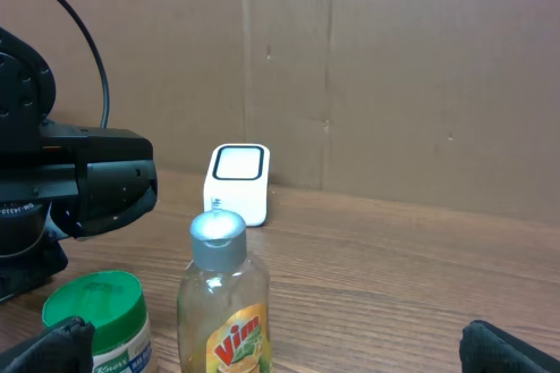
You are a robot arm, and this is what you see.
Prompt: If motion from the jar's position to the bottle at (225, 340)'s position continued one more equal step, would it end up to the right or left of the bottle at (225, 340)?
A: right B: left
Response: A

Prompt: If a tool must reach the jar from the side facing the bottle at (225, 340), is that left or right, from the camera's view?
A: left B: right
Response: B

